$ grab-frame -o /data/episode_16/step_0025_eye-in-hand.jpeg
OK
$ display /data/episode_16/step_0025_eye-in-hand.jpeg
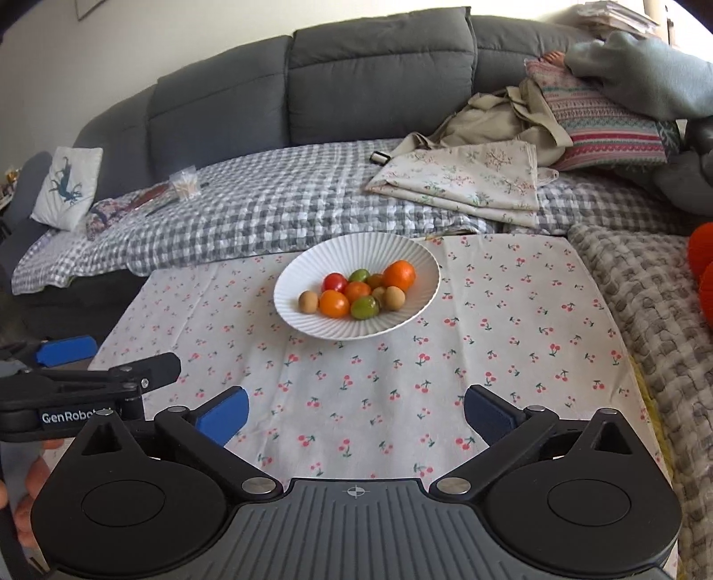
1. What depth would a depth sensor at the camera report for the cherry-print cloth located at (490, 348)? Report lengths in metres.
0.357
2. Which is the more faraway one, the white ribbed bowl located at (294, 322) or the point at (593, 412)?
white ribbed bowl located at (294, 322)
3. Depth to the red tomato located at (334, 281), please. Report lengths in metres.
0.433
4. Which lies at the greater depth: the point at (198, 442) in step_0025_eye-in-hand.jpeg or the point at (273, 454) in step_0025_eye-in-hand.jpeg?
point at (273, 454) in step_0025_eye-in-hand.jpeg
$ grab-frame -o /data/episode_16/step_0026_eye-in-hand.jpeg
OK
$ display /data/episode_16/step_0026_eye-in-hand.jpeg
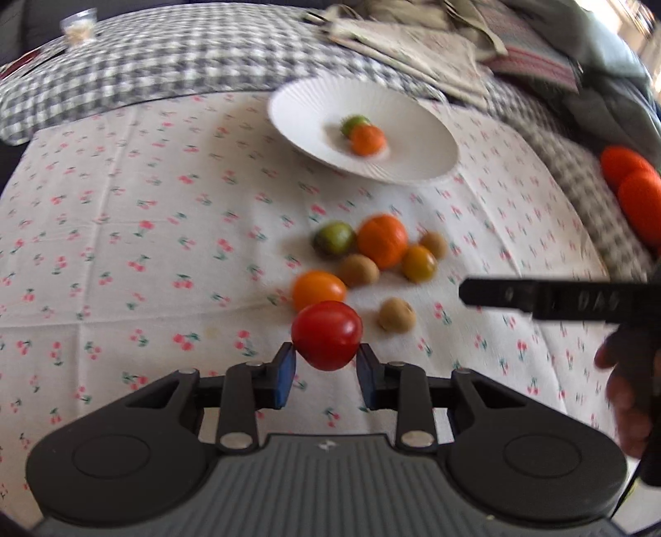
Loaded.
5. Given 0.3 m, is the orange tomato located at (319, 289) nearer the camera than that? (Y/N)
Y
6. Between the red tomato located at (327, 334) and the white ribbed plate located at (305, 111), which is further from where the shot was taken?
white ribbed plate
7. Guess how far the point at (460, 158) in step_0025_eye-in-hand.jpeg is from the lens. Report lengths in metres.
0.621
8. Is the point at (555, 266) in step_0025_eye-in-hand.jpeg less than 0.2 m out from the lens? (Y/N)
N
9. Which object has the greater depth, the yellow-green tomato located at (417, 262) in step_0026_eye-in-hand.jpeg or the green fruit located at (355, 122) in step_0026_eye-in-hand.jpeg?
green fruit
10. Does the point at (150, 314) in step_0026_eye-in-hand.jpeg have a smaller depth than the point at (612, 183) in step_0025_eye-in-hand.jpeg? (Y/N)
Y
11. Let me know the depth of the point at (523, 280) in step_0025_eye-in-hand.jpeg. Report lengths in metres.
0.417
